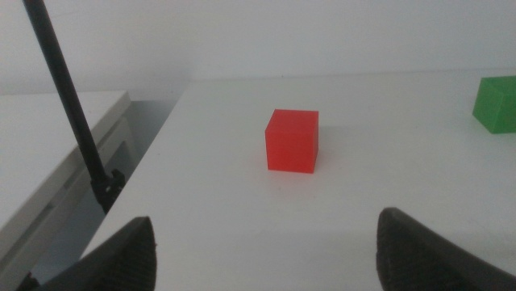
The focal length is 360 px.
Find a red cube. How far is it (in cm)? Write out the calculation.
Position in the image: (292, 141)
Opposite edges: (290, 172), (293, 110)
Size in the image = √((293 − 290)² + (172 − 110)²) = 62 px
Physical size ≈ 6.8 cm
Depth = focal length × physical size ÷ size in the image = 360 × 6.8 ÷ 62 = 39.5 cm
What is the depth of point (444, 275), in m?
0.079
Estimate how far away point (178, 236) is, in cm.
33.4
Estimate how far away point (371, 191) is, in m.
0.363
